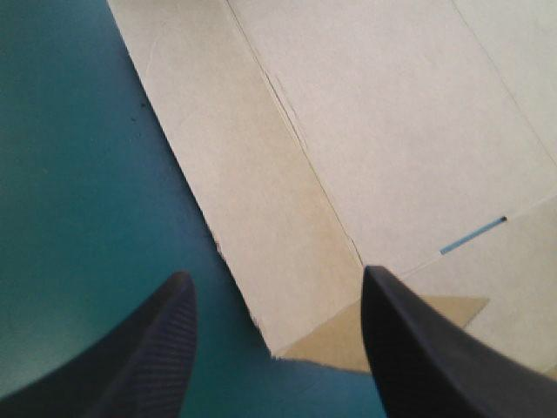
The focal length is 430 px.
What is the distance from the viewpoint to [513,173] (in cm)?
34.0

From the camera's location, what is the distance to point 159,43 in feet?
1.12

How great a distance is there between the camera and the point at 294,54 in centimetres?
34.9

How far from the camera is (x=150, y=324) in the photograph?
0.09 metres

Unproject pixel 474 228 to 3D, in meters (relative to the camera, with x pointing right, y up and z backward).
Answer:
(0.150, -0.031, -0.326)

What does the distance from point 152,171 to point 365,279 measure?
0.775 ft

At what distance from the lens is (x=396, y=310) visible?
0.09m

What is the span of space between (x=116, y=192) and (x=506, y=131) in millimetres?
306

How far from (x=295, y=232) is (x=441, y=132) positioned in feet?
0.47

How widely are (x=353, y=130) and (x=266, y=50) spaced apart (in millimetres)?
95

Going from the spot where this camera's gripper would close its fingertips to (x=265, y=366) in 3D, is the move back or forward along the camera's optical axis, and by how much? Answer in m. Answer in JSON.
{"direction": "forward", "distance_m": 0.171}

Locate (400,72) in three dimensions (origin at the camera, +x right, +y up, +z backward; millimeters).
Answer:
(102, 94, -352)

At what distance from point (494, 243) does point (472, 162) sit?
0.06m

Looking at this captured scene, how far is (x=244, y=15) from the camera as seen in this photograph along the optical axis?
1.159 feet

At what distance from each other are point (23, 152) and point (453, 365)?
323 millimetres

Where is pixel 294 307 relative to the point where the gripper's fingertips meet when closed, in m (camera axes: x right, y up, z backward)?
(0.012, -0.053, -0.181)

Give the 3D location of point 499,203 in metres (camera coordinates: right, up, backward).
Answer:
(0.171, -0.012, -0.333)

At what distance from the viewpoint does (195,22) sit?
0.35 m

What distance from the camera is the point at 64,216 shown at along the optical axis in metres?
0.30

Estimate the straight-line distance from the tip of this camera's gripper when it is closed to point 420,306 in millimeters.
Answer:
40

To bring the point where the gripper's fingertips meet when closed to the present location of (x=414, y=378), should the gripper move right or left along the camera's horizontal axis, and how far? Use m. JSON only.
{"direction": "right", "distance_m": 0.024}

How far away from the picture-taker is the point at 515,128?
0.35m
